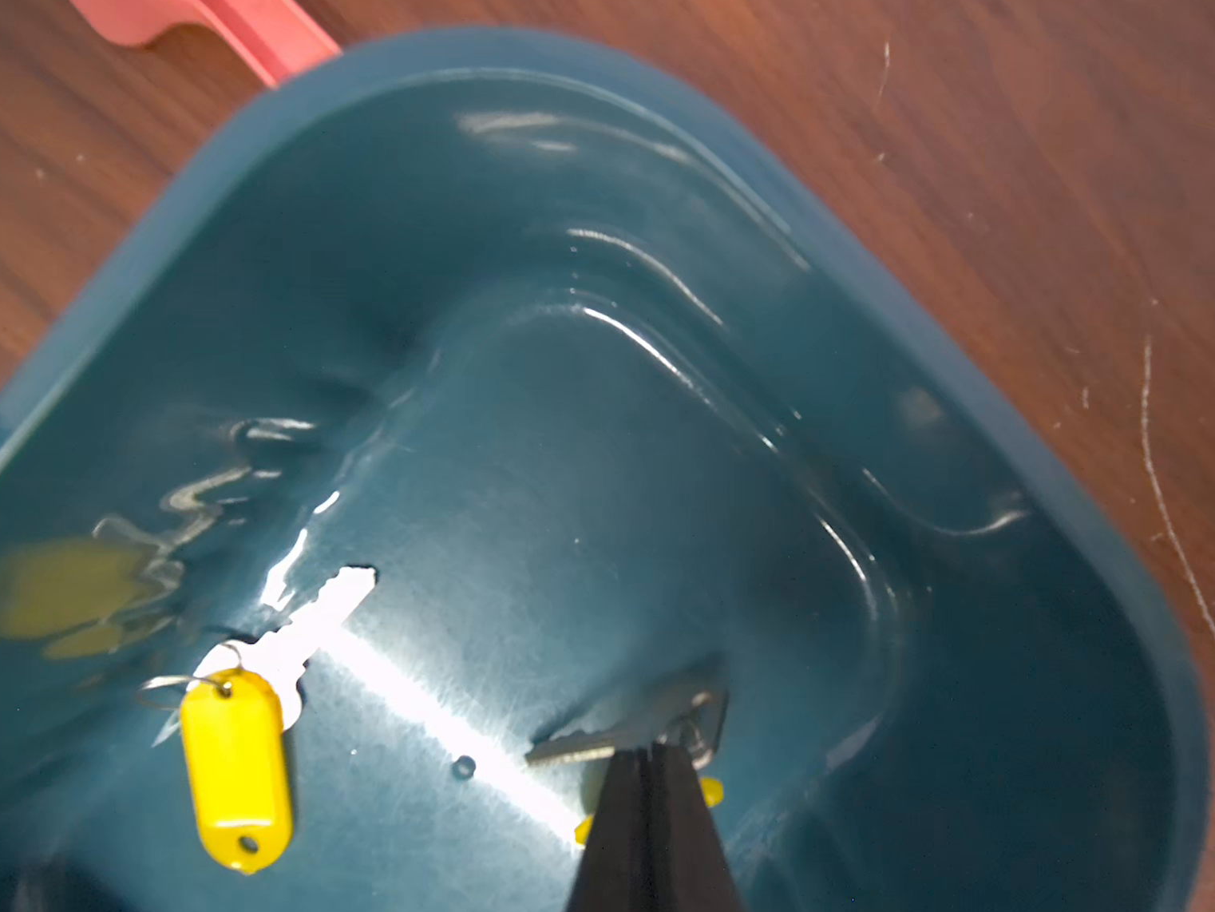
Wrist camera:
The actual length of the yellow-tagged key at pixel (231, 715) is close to 48 mm.
